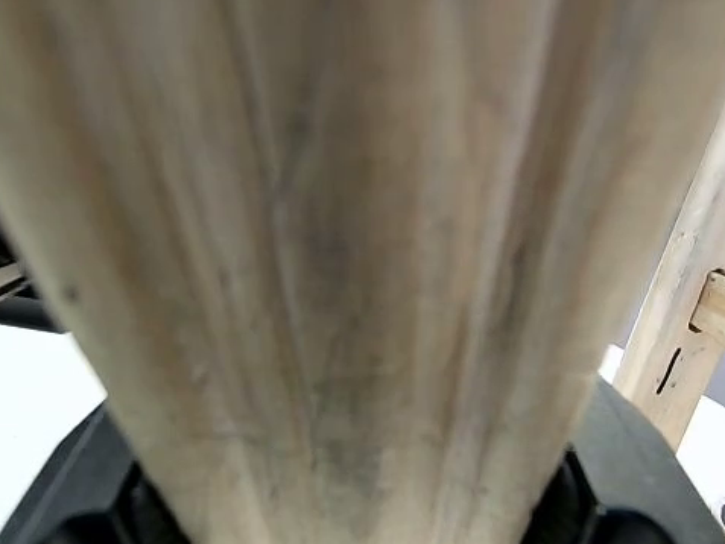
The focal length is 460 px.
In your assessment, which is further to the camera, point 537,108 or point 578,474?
point 578,474

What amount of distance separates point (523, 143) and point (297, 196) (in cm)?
1.9

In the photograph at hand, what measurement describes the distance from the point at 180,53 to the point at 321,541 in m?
0.060

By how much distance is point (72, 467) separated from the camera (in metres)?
0.060

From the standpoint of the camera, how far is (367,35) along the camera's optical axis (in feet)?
0.114

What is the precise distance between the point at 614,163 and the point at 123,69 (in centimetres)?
4.0

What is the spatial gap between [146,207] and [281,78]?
0.054ft

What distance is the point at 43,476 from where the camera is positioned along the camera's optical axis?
0.059 meters

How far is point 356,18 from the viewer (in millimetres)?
34

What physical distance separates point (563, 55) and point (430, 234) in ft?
0.055

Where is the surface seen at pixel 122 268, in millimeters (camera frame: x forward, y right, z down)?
(43, -23, 0)

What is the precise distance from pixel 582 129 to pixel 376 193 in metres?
0.017

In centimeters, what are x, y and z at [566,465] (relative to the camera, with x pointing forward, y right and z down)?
(5.9, 2.6, 2.5)

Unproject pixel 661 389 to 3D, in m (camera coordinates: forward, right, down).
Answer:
(0.224, 0.143, 0.056)

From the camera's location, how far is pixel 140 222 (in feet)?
0.134

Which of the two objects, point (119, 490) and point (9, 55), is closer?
point (9, 55)

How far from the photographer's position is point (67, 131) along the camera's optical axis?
0.037 metres

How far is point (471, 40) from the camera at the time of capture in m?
0.035

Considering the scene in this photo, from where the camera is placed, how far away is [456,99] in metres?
0.037

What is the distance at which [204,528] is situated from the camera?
2.37 inches
